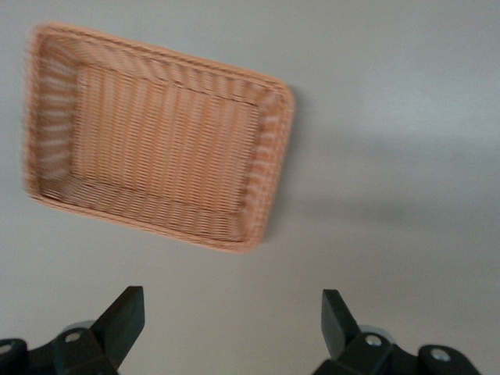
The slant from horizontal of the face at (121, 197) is 63°.
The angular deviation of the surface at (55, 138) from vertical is 24°.
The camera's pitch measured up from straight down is 14°.
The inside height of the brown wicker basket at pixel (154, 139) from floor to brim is 5.8 centimetres.
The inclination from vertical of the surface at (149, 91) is 88°.
